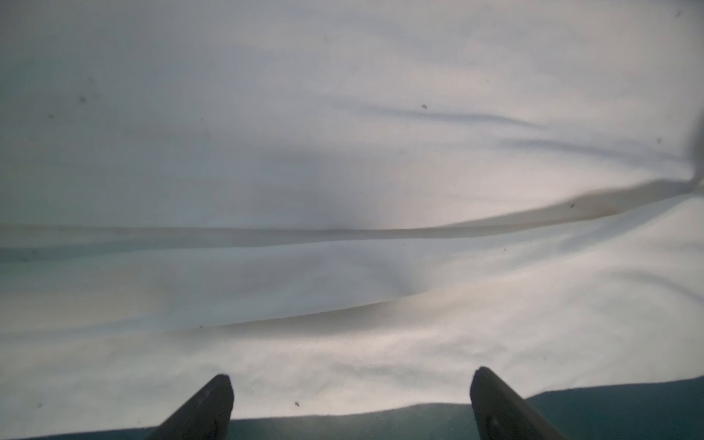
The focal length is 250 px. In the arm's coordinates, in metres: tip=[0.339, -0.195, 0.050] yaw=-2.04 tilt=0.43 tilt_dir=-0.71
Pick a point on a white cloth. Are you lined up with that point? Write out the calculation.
White cloth: pixel (416, 178)
Where the gripper would land: (335, 327)
Offset right in the image ≈ 0.042 m
Offset up in the image ≈ 0.075 m
Image right, in the arm's axes = (cos(yaw), sin(yaw)) = (cos(-2.04), sin(-2.04)) = (-0.452, -0.892)
Image up, in the arm's axes = (-sin(yaw), cos(yaw)) = (0.892, -0.452)
Move = offset right × image right + offset up × image up = 0.042 × (-0.452, -0.892) + 0.075 × (0.892, -0.452) = (0.048, -0.071) m
New position = tip + move = (0.339, -0.195) + (0.048, -0.071) = (0.387, -0.266) m
Length of the move = √(0.048² + (-0.071)²) = 0.086 m
Lined up (within 0.02 m)? 0.086 ≥ 0.02, so no
